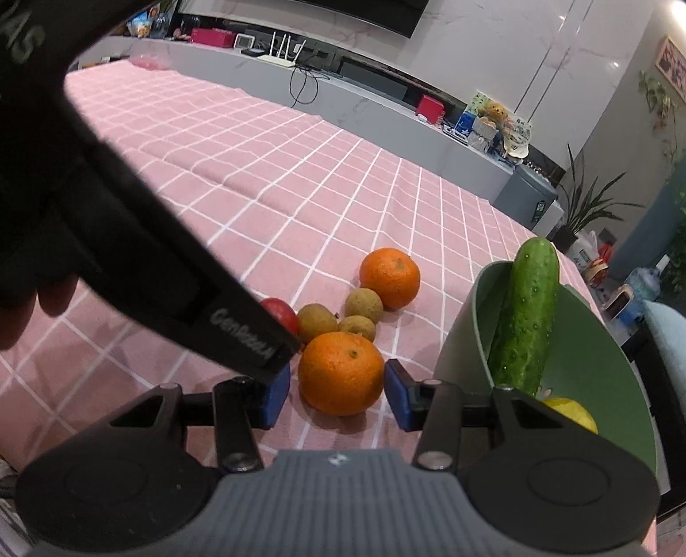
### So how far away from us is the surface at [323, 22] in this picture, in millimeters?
1438 millimeters

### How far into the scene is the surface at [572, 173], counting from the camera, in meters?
1.574 meters

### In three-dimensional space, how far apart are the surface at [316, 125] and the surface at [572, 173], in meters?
1.817 meters

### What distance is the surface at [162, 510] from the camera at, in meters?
0.037 meters

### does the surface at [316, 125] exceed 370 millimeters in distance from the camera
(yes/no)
Yes

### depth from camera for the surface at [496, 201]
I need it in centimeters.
149.6 centimeters

